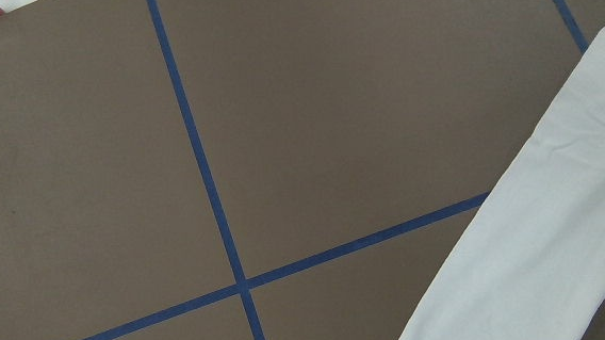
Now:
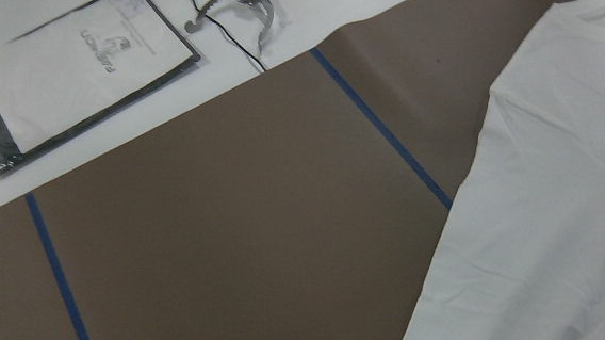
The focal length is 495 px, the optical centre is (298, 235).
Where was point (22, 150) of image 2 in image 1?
out of view
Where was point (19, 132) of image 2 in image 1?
out of view
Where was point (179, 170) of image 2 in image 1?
out of view
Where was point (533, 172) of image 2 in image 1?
out of view
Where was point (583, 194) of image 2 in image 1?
out of view
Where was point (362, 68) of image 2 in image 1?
out of view
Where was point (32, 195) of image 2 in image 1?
out of view
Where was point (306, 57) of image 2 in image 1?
out of view
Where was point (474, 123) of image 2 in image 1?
out of view
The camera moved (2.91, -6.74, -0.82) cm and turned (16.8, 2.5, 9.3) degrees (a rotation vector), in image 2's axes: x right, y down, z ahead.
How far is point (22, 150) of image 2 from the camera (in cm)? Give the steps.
Same point in image 1: out of view, so can't triangulate
Depth ≈ 66.2 cm
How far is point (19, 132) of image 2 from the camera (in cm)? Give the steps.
Same point in image 1: out of view, so can't triangulate
Depth ≈ 68.9 cm
